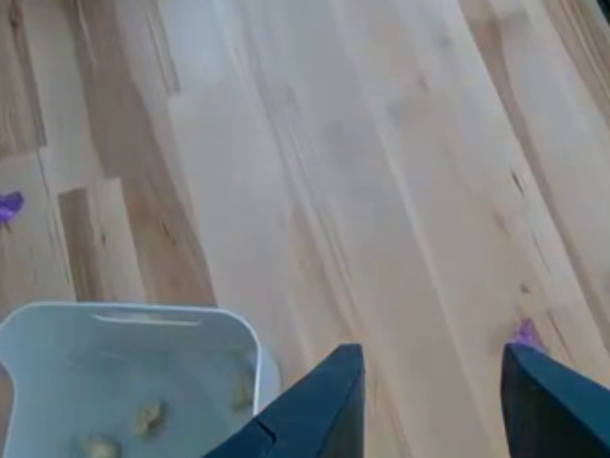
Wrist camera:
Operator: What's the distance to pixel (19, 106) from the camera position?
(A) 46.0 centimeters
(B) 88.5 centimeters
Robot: A
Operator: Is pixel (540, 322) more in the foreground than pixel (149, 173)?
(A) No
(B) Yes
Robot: B
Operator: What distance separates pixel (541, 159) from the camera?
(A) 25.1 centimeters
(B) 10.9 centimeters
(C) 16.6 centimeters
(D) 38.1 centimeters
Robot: D
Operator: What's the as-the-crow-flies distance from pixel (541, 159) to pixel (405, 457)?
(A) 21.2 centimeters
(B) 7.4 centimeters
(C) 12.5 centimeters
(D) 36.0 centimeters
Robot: A
